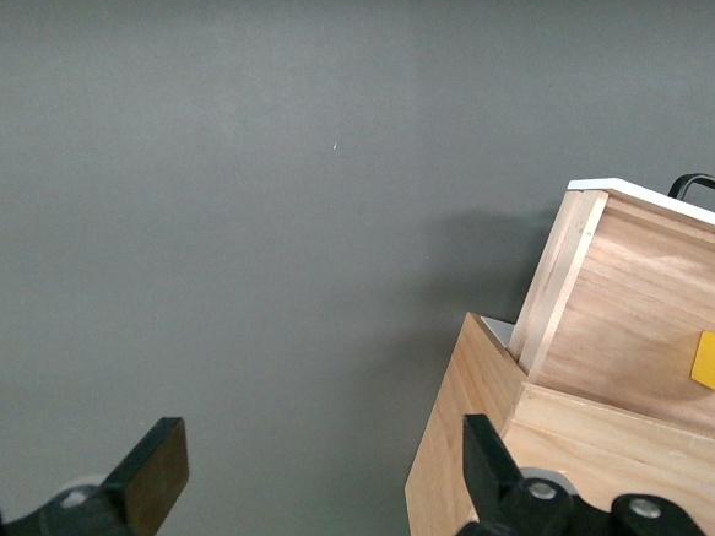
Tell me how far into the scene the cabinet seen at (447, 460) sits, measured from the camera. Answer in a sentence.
From where the picture was taken, the cabinet seen at (447, 460) is about 0.501 m away.

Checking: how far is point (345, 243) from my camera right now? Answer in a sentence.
Point (345, 243) sits 0.566 m from the camera.

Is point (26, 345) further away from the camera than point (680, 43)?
yes

